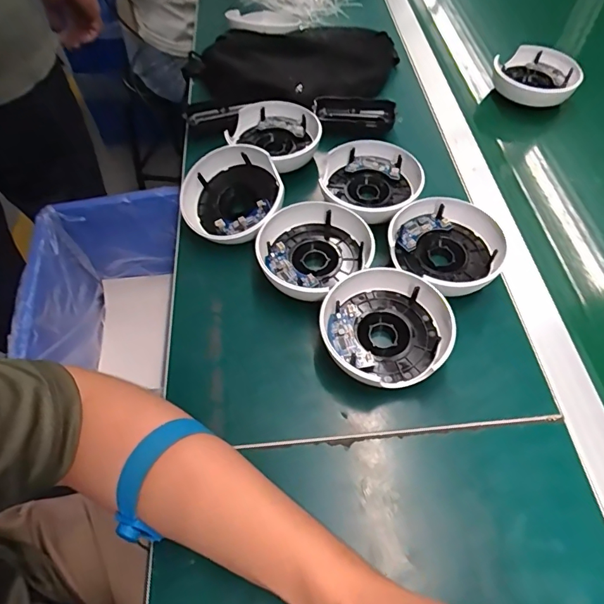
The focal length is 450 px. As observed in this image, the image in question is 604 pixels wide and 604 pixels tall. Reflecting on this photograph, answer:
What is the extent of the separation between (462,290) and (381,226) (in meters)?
0.115

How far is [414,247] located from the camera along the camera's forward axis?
469 mm

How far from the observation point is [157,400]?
1.180 feet

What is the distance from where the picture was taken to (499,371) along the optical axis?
0.415 metres

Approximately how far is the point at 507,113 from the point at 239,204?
44.8 centimetres

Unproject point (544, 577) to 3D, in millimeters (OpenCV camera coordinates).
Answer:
(174, 198, 321)

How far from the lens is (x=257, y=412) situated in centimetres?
39.7

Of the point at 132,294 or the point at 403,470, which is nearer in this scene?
the point at 403,470

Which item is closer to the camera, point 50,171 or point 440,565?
point 440,565

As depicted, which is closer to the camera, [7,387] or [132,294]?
[7,387]

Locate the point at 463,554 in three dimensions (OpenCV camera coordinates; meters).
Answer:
(0.121, 0.189, 0.335)

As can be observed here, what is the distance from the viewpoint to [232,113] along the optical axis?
633mm

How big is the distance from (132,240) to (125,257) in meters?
0.045

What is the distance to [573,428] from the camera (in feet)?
1.248

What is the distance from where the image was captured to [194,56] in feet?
2.324

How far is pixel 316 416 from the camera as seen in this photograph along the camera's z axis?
1.300ft

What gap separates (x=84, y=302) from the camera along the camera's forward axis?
872mm

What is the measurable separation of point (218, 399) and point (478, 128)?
1.833ft

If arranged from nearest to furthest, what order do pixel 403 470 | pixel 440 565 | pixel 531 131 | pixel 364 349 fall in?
pixel 440 565
pixel 403 470
pixel 364 349
pixel 531 131

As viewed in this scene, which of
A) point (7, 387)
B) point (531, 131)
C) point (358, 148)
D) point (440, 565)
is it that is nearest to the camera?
point (7, 387)

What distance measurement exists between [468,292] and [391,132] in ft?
0.887

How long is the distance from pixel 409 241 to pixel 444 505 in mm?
254

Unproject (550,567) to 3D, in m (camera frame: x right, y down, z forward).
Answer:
(0.180, 0.193, 0.324)
